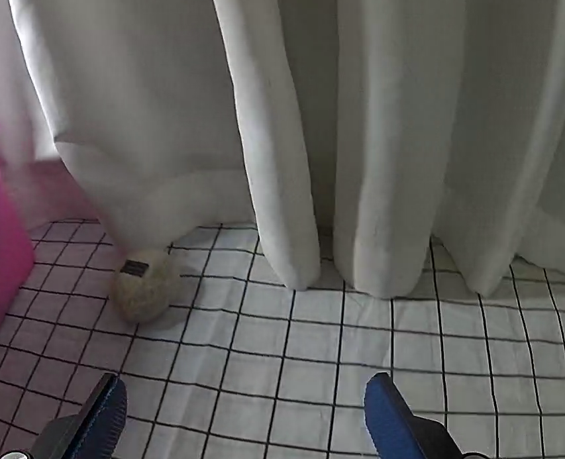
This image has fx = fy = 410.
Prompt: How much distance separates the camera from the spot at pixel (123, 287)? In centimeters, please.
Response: 34.8 cm

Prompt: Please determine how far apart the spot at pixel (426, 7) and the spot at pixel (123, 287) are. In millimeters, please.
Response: 330 mm

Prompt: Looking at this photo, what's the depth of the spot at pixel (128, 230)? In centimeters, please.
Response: 40.3 cm

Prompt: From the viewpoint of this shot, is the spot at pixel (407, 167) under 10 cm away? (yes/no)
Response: No

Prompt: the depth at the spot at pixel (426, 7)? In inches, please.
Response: 8.3 in

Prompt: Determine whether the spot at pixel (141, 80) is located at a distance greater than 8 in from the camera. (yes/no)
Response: Yes

